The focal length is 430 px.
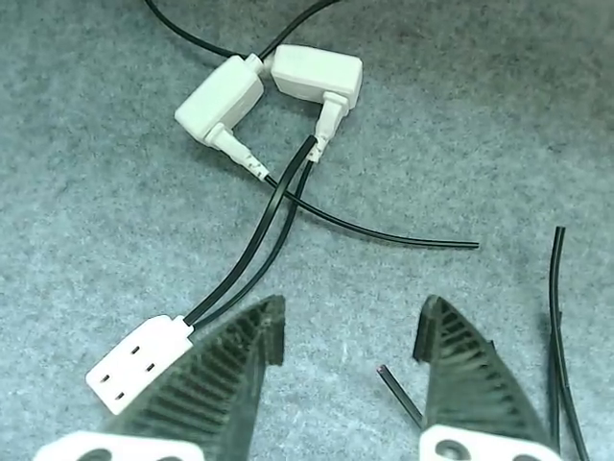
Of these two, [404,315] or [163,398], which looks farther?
[404,315]

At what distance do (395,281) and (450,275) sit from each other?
1.25 inches

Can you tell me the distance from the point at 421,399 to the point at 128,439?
19.6cm

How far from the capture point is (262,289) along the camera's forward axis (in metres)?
0.252

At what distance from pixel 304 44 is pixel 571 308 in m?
0.224

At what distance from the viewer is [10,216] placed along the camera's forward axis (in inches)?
10.37

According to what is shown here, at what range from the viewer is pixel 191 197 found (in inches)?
10.32

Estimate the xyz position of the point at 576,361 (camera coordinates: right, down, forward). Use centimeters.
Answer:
(14.3, 7.3, 24.1)

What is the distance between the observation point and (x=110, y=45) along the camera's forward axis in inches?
10.99

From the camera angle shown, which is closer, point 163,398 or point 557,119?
point 163,398

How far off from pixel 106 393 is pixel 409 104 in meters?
0.235

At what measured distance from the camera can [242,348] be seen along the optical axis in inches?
4.03

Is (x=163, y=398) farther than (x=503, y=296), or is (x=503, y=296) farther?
(x=503, y=296)

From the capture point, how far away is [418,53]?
0.892 feet

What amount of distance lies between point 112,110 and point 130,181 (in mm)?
48

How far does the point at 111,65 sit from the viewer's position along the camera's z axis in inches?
10.90

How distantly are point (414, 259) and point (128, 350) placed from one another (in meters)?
0.164

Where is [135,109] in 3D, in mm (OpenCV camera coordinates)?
(-114, -76, 272)

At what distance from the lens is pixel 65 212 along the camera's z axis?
26.3 cm

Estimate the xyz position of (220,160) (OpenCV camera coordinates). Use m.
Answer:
(-0.060, -0.043, 0.265)

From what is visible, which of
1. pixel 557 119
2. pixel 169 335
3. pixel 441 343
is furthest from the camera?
pixel 557 119

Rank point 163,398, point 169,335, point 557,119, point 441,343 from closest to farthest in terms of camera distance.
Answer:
point 163,398, point 441,343, point 169,335, point 557,119

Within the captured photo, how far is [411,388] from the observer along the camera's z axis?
9.50 inches
